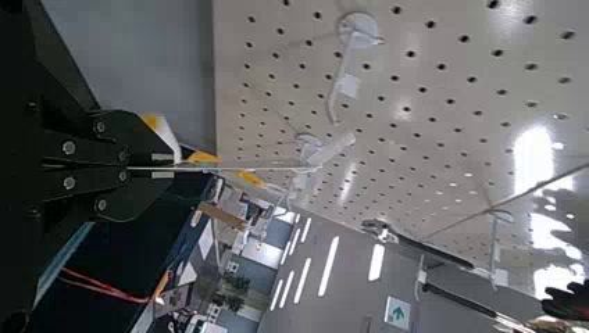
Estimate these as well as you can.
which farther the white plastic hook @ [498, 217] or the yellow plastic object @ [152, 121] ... the white plastic hook
